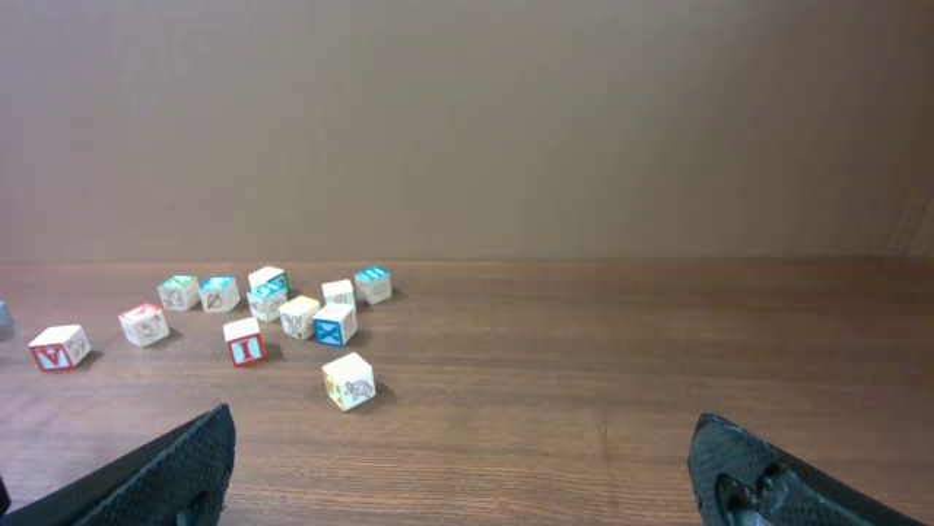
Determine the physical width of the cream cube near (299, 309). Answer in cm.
3.5cm
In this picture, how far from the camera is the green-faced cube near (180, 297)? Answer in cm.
53.3cm
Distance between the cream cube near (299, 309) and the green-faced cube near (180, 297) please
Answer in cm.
16.9cm
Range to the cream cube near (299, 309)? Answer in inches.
18.6in
